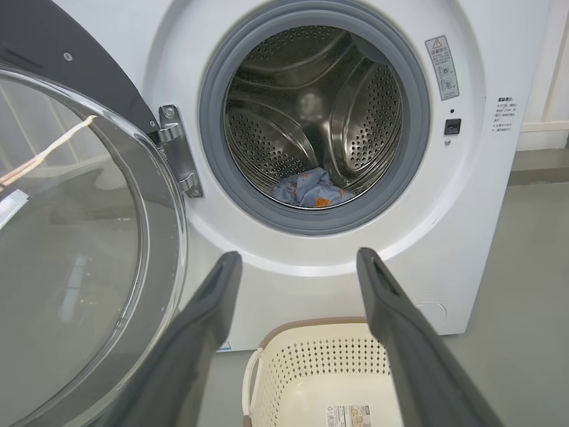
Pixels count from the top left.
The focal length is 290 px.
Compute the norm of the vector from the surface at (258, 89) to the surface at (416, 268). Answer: 513 millimeters.
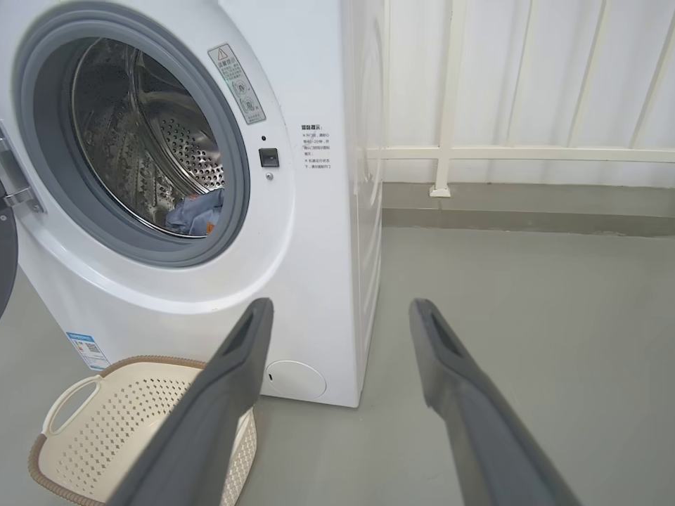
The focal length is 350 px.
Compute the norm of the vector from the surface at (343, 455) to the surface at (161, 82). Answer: 742 millimeters.
